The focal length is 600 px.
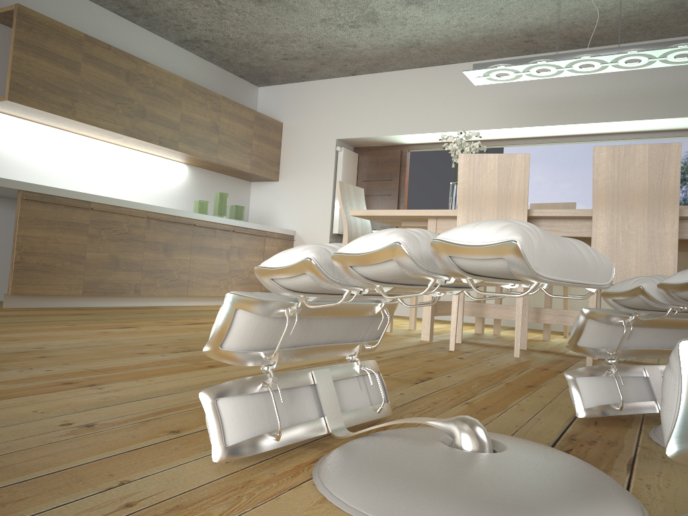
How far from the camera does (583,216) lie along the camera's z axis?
2.96m

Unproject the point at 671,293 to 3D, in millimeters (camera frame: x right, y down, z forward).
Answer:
(750, 122, 1365)

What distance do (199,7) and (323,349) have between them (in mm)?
4341

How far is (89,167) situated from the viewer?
16.1 feet

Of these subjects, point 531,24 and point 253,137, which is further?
point 253,137

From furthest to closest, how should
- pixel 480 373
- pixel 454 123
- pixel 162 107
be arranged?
pixel 454 123
pixel 162 107
pixel 480 373

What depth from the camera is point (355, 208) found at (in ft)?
14.2

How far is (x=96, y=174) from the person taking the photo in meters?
4.97

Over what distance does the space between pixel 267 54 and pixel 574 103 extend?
2875 mm

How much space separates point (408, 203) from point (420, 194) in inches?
6.4

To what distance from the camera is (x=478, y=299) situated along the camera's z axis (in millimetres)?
1232

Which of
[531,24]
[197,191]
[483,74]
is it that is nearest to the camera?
[483,74]

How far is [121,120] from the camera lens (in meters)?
4.72

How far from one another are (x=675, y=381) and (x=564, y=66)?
3482 millimetres

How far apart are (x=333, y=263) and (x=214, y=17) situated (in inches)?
184

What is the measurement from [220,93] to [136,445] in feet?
18.4

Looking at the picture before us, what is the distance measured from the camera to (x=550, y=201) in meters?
5.60

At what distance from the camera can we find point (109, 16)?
5039mm

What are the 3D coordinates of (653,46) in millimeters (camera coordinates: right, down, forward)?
(1795, -1122, 3454)

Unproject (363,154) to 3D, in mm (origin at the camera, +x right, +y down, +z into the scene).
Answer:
(217, -935, 6532)

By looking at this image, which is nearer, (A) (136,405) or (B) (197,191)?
(A) (136,405)

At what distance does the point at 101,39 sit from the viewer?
498 centimetres

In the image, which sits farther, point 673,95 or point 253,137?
point 253,137
